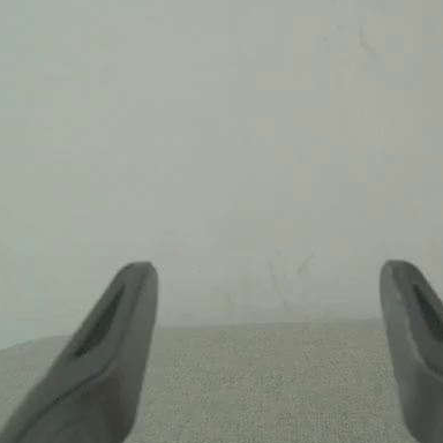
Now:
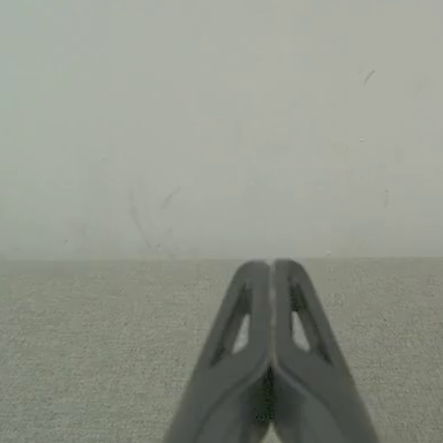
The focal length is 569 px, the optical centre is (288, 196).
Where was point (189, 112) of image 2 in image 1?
[323, 184]
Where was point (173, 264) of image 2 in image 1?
[323, 326]
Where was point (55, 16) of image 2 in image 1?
[206, 111]
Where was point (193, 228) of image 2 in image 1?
[329, 291]
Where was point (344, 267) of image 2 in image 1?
out of view
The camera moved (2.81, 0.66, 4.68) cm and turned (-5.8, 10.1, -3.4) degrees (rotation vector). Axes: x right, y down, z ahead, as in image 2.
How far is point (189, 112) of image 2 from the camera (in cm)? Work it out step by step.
Match in image 1: (323, 184)
Lens distortion: small
Without the rotation = (323, 184) rotated by (5.8, -10.1, 3.4) degrees = (225, 125)
Parallax in x = 225 - 189 = 36 px
Pixels from centre = 225 - 288 = -63 px
Depth = (focal length * move right - pixels from centre * move ahead) / parallax = (569 * 2.81 - (-63) * 4.68) / 36 = (1598.89 - (-294.84)) / 36 = 1893.73 / 36 = 52.6 cm
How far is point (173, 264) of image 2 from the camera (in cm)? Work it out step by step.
Match in image 1: (323, 326)
Lens distortion: small
Without the rotation = (323, 326) rotated by (5.8, -10.1, 3.4) degrees = (217, 266)
Parallax in x = 217 - 173 = 44 px
Pixels from centre = 217 - 288 = -71 px
Depth = (focal length * move right - pixels from centre * move ahead) / parallax = (569 * 2.81 - (-71) * 4.68) / 44 = (1598.89 - (-332.28)) / 44 = 1931.17 / 44 = 43.9 cm
